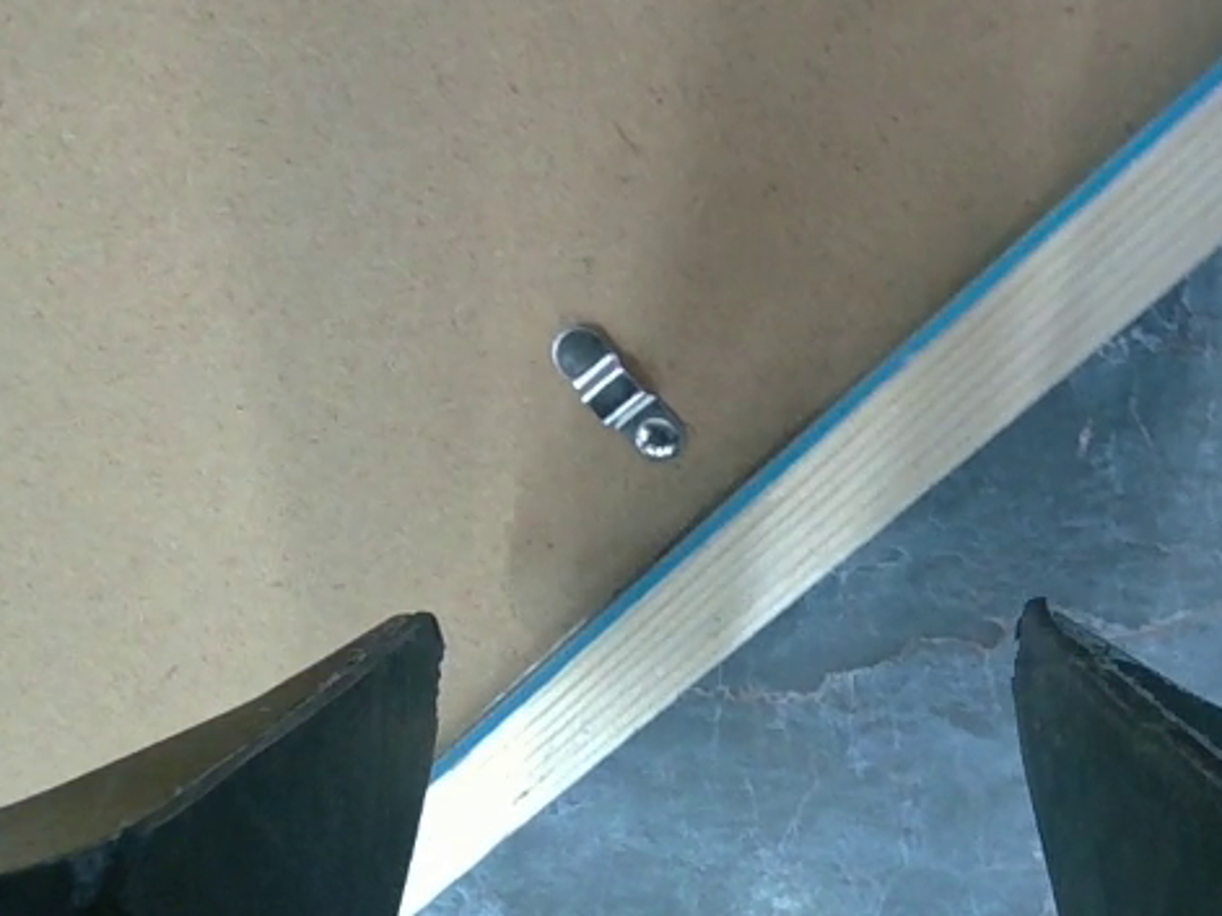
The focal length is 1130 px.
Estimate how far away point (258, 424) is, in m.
0.168
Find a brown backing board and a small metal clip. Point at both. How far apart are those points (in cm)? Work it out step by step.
Brown backing board: pixel (156, 175), depth: about 16.0 cm
Small metal clip: pixel (623, 403), depth: about 16.4 cm
Gap in the image plane: about 7.4 cm
Depth gap = 16.4 - 16.0 = 0.4 cm
Straight-line distance = sqrt(gap in the image plane^2 + depth gap^2) = sqrt(7.4^2 + 0.4^2) = 7.4 cm
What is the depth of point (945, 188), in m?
0.155
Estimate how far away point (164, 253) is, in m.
0.163
